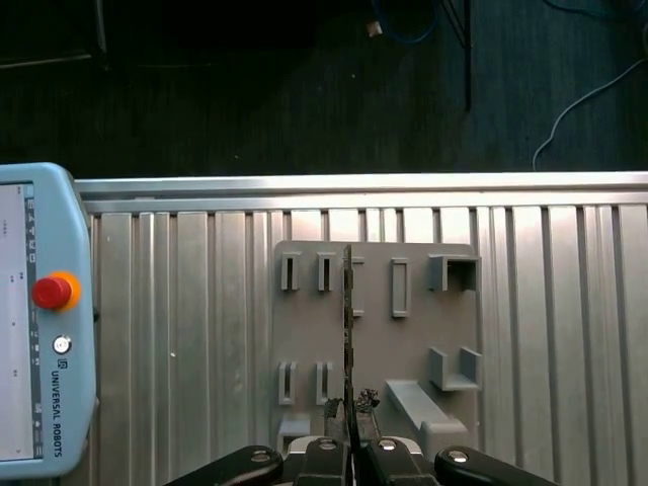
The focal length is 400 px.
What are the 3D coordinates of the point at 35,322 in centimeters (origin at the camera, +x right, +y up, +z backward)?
(-26.8, -6.9, -37.1)

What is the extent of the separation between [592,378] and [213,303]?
16.00 inches

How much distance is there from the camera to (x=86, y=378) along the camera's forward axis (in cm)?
36.8

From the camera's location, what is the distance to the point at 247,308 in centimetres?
41.3

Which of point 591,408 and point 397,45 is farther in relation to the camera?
point 397,45

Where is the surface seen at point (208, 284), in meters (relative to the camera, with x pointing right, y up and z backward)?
(-0.118, -0.037, -0.413)

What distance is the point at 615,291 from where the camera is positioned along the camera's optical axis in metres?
0.426

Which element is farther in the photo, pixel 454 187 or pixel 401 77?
pixel 401 77

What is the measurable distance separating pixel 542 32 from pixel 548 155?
413 mm

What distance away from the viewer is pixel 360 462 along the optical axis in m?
0.118

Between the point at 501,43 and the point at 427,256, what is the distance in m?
1.209

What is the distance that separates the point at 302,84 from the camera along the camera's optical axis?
1.267 metres

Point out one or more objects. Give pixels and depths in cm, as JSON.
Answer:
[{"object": "gray holder plate", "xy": [416, 334], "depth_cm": 41.1}]

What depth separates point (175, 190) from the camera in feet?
1.368

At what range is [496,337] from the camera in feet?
1.374

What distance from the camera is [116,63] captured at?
125.7 centimetres

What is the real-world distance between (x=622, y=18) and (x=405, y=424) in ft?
5.274
